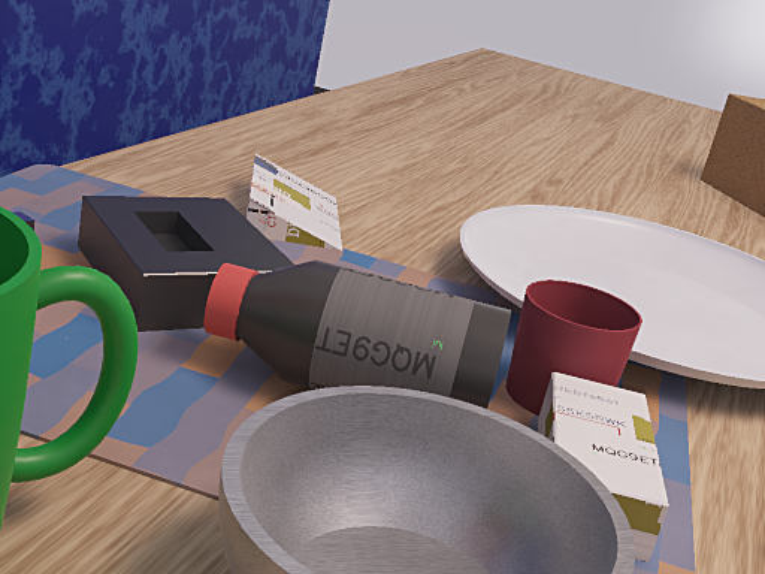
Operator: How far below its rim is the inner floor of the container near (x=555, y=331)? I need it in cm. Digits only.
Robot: 4
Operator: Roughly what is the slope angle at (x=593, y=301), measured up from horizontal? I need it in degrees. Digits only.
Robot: 88
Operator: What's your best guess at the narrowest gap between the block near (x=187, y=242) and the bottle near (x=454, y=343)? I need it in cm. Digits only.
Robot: 1
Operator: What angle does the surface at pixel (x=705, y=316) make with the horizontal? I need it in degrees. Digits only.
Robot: 0
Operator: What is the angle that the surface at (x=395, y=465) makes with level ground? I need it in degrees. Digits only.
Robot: 62
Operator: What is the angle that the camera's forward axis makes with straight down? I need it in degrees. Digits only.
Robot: 68
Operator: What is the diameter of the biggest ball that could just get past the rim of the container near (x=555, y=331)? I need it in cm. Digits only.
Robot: 5
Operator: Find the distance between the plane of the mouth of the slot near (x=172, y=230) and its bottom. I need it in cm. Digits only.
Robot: 1
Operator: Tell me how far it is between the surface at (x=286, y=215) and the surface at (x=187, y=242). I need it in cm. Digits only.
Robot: 9
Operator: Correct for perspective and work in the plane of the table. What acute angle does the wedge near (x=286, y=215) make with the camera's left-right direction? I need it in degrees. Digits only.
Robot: 85
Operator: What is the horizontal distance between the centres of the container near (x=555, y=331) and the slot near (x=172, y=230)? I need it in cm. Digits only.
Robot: 19
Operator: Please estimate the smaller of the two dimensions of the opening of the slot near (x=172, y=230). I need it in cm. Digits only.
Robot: 2
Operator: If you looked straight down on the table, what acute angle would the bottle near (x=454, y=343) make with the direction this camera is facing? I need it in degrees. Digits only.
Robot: 84
